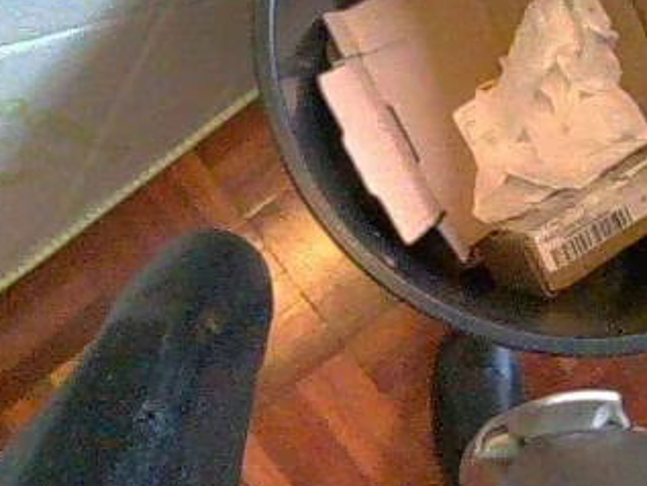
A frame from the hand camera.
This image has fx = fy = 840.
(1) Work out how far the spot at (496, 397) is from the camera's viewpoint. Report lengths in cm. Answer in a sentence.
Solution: I'd say 59.2 centimetres.
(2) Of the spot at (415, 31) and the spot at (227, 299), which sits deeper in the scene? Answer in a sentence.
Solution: I'd go with the spot at (415, 31).
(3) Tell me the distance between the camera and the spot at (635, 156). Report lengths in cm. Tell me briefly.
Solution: Looks like 45.4 centimetres.
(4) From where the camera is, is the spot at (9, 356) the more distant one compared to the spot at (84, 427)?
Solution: Yes.
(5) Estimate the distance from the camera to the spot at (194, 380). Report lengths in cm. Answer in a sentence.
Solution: It's roughly 7.2 centimetres from the lens.
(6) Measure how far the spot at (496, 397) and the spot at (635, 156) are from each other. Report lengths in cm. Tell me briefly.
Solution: Straight line: 21.9 centimetres.
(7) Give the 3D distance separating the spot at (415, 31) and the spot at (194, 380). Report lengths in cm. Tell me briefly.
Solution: 42.7 centimetres
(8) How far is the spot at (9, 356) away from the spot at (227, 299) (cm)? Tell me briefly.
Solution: ~64.4 centimetres
